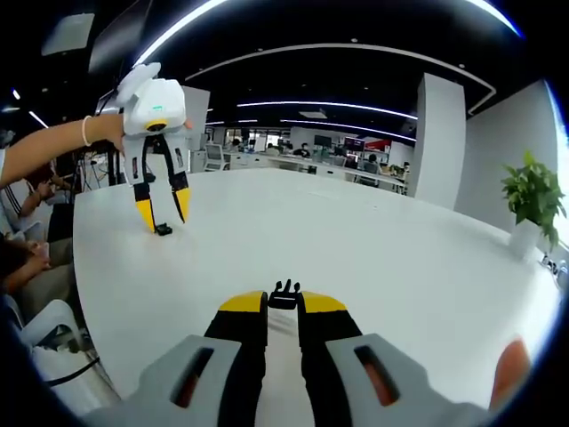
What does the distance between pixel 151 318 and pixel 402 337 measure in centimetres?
21.1

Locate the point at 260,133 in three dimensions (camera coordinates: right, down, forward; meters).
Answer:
(-0.720, -2.305, 5.235)

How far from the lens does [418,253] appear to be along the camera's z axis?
27.5cm

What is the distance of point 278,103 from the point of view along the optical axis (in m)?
4.601

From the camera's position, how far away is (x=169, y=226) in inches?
10.28

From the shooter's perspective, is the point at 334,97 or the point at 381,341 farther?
the point at 334,97

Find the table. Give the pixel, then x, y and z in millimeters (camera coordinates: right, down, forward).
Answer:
[356, 240], at (126, 53, 308)

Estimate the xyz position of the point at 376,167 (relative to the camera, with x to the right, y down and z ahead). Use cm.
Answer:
(197.8, -92.1, 357.1)

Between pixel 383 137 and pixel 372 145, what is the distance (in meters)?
0.435

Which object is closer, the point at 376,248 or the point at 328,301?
the point at 328,301

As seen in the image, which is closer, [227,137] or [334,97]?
[334,97]

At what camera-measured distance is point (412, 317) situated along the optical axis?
13.3 cm

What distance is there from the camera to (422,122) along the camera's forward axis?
2.237 metres

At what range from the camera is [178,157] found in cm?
21.9

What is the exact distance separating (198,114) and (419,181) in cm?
510.2

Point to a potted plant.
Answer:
(532, 200)

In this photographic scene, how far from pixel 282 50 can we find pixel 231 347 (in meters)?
3.460

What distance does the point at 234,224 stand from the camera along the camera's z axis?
311 mm

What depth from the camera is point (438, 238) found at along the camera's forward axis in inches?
14.20
